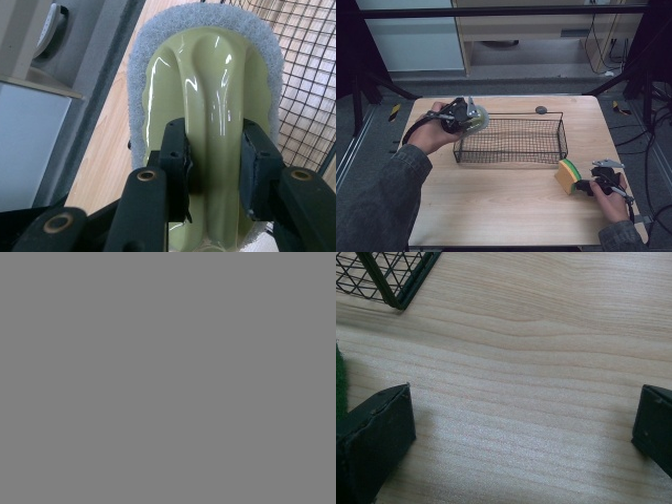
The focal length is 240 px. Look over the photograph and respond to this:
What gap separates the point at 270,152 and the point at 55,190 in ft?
5.261

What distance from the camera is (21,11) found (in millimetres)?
1129

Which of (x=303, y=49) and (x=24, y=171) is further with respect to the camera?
(x=24, y=171)

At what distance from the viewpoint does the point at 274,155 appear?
74mm

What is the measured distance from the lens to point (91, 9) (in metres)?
1.541

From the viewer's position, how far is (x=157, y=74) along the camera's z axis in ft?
0.342

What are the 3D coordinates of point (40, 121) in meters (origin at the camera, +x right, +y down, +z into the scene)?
(-0.678, -0.024, 1.327)

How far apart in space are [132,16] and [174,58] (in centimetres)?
136.2

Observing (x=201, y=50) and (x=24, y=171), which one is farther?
(x=24, y=171)

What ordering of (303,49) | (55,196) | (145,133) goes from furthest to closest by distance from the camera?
(55,196) → (303,49) → (145,133)

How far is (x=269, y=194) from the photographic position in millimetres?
77

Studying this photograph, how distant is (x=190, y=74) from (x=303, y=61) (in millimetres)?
220

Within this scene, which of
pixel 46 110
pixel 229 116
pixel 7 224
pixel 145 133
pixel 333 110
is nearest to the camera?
pixel 229 116

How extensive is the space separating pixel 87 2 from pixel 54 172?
1087 millimetres

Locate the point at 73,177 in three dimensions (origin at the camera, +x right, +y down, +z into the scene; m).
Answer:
(-0.578, 0.318, 1.516)

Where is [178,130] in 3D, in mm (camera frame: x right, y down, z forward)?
(4, 2, 93)

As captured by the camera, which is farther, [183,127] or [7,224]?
[7,224]

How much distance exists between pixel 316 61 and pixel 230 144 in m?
0.218

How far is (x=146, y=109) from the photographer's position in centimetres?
11.4

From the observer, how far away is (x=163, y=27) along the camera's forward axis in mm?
107

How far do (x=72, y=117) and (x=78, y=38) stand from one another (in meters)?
0.540

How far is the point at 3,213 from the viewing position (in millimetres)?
1178

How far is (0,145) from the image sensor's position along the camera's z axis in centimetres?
121.6
